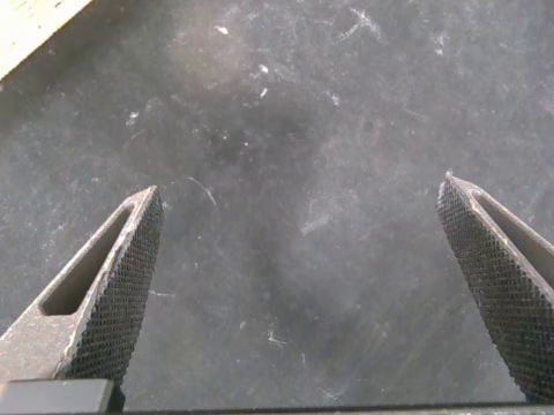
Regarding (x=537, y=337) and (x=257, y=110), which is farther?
(x=257, y=110)

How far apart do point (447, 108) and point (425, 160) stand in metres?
0.042

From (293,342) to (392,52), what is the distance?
0.666 feet

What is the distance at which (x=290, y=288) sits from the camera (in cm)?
22.5

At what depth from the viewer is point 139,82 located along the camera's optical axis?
0.226m

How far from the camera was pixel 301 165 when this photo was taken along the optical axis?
236mm

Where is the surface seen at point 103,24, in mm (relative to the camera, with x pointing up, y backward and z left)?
(113, -226, 107)

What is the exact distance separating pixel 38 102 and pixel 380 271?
0.755ft

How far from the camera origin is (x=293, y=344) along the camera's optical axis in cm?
22.1

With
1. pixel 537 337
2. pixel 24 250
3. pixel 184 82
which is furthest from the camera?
pixel 184 82

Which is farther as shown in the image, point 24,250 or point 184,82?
point 184,82

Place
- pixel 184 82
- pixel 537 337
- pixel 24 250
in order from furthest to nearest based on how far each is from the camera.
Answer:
pixel 184 82, pixel 24 250, pixel 537 337

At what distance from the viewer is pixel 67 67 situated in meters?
0.219

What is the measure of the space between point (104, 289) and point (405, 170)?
0.211 m

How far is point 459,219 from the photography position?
0.368 ft

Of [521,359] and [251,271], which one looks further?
[251,271]

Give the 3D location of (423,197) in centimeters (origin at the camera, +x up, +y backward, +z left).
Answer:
(0.6, -24.7, -9.6)

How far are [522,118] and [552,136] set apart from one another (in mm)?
27

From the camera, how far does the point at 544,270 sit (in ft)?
0.286

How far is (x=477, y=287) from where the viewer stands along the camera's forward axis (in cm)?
10.5

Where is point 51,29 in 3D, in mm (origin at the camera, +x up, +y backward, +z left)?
(106, -217, 135)

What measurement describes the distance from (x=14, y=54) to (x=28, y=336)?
20.4 centimetres

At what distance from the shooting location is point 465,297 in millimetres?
243
